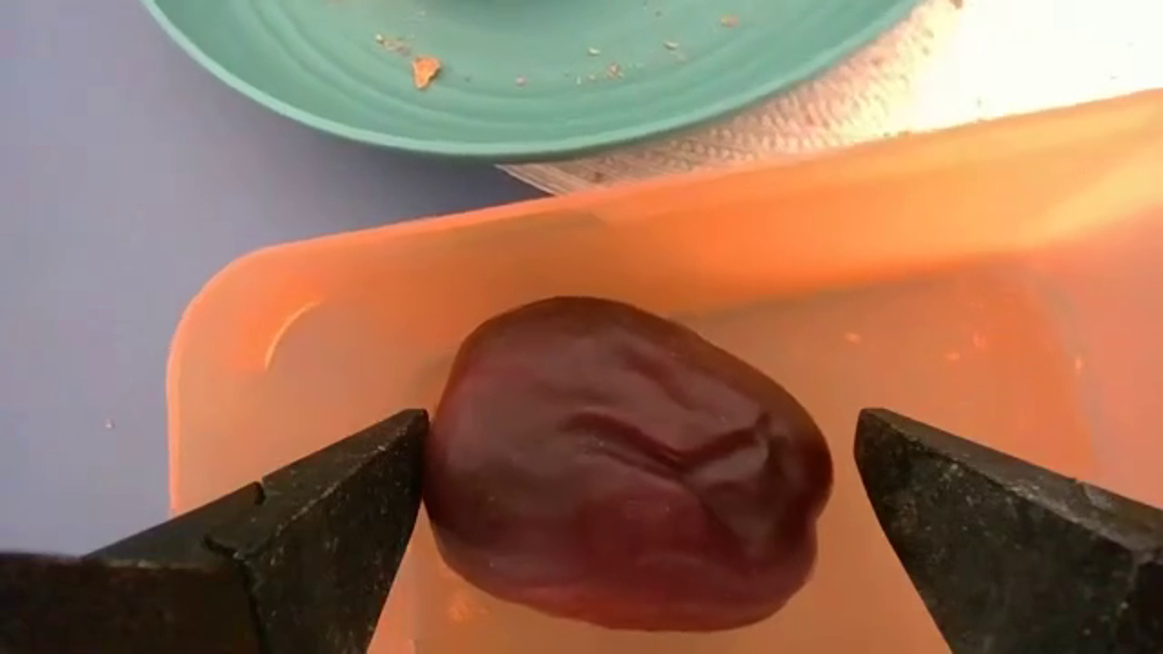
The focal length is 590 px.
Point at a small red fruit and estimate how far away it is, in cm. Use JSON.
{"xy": [626, 462], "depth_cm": 9.0}
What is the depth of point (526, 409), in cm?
9.5
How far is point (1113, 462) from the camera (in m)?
0.129
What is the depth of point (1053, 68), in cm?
14.9
